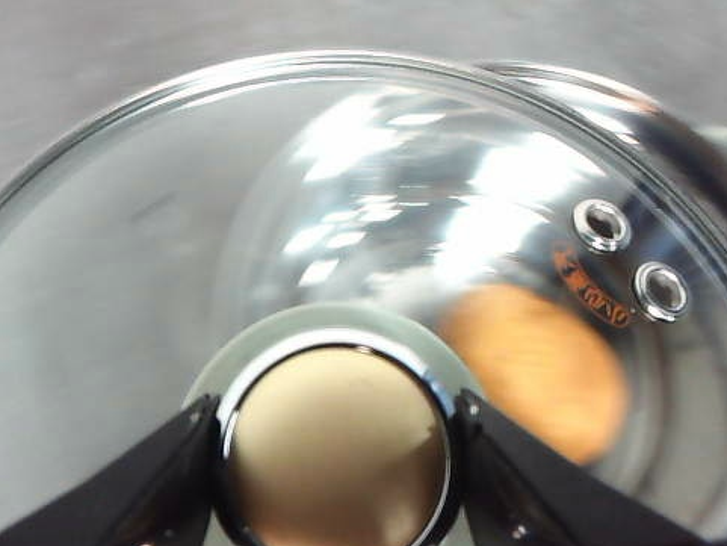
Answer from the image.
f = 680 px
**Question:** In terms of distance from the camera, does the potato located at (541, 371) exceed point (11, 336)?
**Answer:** no

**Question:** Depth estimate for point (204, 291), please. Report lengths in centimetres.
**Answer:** about 40.7 centimetres

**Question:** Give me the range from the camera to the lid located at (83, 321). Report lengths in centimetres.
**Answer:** about 40.1 centimetres

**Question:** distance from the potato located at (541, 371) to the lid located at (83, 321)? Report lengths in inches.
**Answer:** about 10.7 inches

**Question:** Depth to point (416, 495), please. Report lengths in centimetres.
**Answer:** about 9.0 centimetres

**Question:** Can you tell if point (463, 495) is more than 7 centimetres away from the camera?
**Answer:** yes

